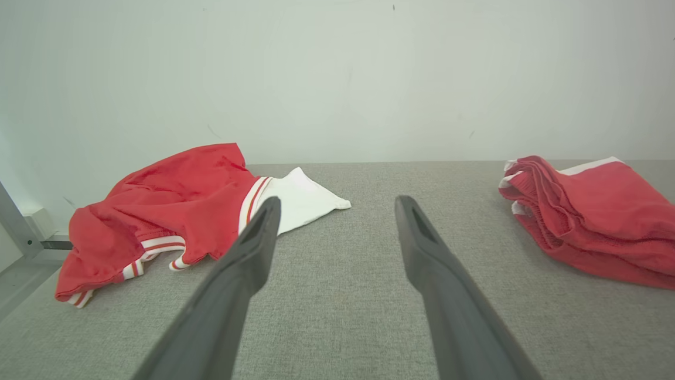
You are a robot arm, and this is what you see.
what depth is pixel (371,185) at
Use centimeters. Return JSON. Answer: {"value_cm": 40.0}
does the camera sit more than 10 cm from pixel (610,278)
Return JSON. Answer: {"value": true}
Tell me the distance between the camera and pixel (452,3). Use centimeters. Return JSON. Answer: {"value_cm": 53.2}
